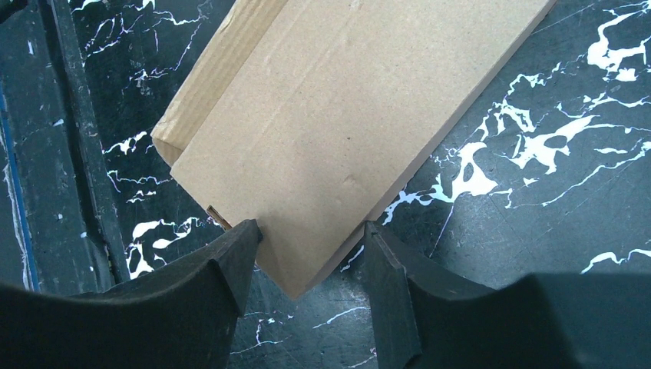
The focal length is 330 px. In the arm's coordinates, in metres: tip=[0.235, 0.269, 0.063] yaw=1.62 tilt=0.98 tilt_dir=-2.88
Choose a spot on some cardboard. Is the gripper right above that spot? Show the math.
Cardboard: at (365, 73)
Spot straight below the gripper: (308, 227)
Gap right in the image ~ 0.027 m
Gap up in the image ~ 0.065 m
Image right, in the arm's axes = (cos(yaw), sin(yaw)) = (cos(1.62), sin(1.62)) = (-0.049, 0.999)
Image up, in the arm's axes = (-sin(yaw), cos(yaw)) = (-0.999, -0.049)
Move = gap right * image right + gap up * image up = 0.027 * (-0.049, 0.999) + 0.065 * (-0.999, -0.049) = (-0.066, 0.024) m
Goal = tip + move = (0.235, 0.269) + (-0.066, 0.024) = (0.169, 0.293) m
Length of the move = sqrt((-0.066)**2 + 0.024**2) = 0.070 m
Lined up (within 0.02 m)? 0.070 >= 0.02, so no
